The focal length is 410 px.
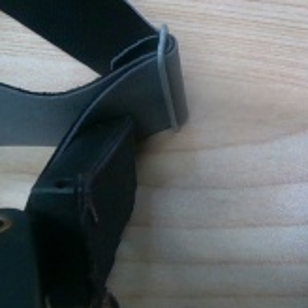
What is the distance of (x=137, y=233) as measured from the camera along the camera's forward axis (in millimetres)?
108

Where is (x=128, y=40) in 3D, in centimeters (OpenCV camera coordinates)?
(-0.7, -3.1, 11.2)

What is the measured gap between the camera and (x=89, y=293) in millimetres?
74

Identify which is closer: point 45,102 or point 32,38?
point 45,102

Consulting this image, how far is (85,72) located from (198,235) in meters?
0.064

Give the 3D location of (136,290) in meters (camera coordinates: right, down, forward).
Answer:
(-0.004, 0.033, 0.102)

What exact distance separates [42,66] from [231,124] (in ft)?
0.212

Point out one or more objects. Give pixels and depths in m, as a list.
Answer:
- strap (4,104): 0.099 m

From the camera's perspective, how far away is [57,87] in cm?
13.3

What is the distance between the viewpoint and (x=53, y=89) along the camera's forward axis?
0.133 metres

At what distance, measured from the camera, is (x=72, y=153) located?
0.080 metres

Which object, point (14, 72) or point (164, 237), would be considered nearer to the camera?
point (164, 237)

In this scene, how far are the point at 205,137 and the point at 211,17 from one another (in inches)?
1.84

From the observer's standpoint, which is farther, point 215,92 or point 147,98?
point 215,92

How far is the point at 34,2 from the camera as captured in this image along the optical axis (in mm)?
141

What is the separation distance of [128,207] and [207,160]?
0.087ft

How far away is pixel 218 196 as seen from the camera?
0.359ft

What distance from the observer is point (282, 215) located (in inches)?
4.12
